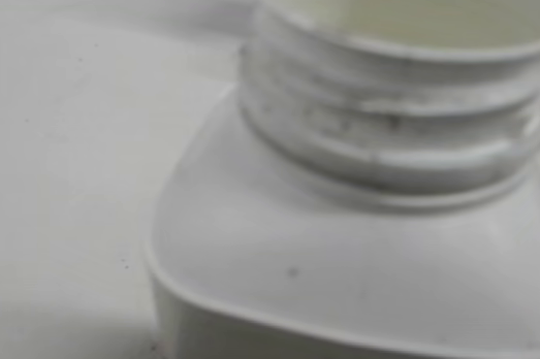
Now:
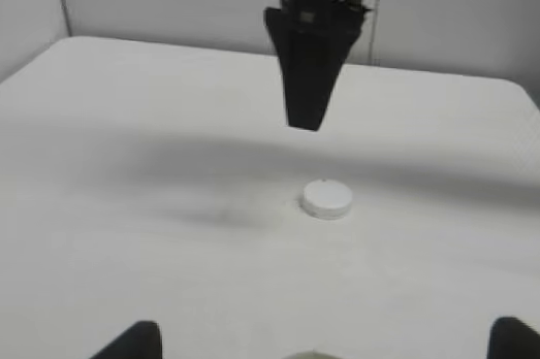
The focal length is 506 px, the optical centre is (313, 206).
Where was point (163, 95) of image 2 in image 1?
out of view
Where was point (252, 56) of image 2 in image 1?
out of view
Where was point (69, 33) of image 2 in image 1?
out of view
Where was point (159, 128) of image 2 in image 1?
out of view
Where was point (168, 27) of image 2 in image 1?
out of view
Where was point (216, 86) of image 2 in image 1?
out of view
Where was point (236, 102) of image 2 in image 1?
out of view
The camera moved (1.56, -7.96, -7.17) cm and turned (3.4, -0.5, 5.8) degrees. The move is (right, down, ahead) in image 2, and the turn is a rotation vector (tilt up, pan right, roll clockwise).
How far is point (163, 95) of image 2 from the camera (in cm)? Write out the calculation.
In image 1: out of view, so can't triangulate
Depth by eye ~ 55.6 cm
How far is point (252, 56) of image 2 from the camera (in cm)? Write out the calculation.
In image 1: out of view, so can't triangulate
Depth by eye ~ 66.8 cm
